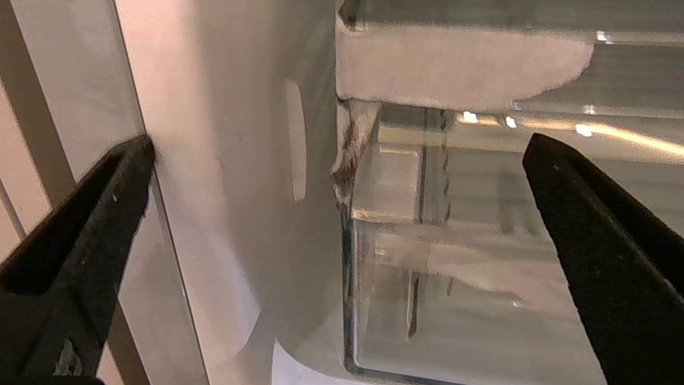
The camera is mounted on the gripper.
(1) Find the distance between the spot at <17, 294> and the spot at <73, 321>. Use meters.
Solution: 0.009
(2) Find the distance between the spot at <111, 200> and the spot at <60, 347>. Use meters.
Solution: 0.032
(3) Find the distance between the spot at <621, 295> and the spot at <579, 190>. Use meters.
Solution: 0.023
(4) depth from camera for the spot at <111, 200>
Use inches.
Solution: 3.7
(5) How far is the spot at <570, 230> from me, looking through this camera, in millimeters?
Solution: 108
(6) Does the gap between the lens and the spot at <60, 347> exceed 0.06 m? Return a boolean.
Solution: True
